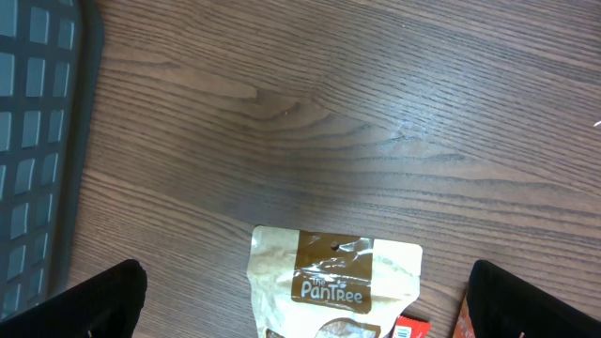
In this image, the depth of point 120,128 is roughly 0.287 m.
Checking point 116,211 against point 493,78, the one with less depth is point 493,78.
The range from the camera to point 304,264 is 0.276 m.
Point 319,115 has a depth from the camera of 0.266 m.
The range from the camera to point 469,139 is 0.258 m.
